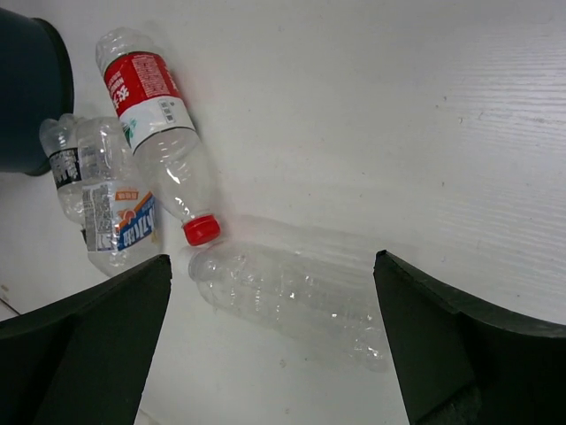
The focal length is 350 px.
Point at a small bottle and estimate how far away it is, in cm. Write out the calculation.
Location: (170, 155)
Endpoints: (117, 30), (206, 242)
Size in pixels = √((206 − 117)² + (242 − 30)²) = 230 px
Physical size ≈ 22.5 cm
Depth = focal length × physical size / size in pixels = 350 × 22.5 / 230 = 34.2 cm
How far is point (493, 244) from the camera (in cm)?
22.8
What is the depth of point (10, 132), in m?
0.434
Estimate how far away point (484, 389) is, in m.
0.067
